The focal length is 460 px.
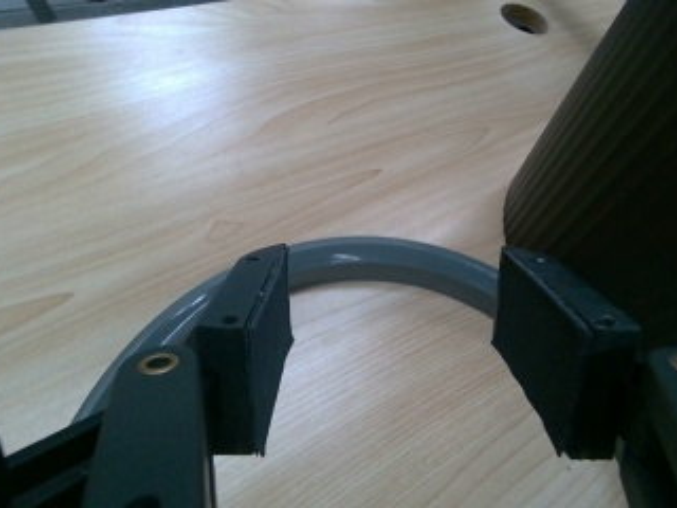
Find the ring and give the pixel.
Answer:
(386,259)

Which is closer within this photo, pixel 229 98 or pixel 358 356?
pixel 358 356

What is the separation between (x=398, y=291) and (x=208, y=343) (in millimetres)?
173

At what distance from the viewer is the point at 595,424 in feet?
0.240

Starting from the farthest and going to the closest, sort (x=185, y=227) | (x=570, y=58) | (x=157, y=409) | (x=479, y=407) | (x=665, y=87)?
1. (x=570, y=58)
2. (x=185, y=227)
3. (x=479, y=407)
4. (x=665, y=87)
5. (x=157, y=409)

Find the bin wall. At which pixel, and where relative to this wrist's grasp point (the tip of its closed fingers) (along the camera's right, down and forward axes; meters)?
(675, 180), offset (0.114, -0.034, 0.056)

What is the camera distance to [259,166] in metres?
0.265

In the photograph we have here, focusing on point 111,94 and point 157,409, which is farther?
point 111,94

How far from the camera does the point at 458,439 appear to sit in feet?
0.663

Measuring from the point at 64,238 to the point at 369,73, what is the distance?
8.89 inches

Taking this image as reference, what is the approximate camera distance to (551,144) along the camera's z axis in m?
0.242

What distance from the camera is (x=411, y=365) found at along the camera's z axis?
8.53 inches

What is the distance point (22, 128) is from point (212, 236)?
122 millimetres

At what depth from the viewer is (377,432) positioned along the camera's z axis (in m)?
0.197

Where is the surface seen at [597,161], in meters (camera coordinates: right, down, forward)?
(0.117, -0.042, 0.203)

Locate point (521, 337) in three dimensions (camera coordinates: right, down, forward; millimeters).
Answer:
(37, 17, 91)

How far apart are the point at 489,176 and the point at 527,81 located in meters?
0.125

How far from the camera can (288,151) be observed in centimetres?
27.5

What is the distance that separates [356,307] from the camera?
0.746ft
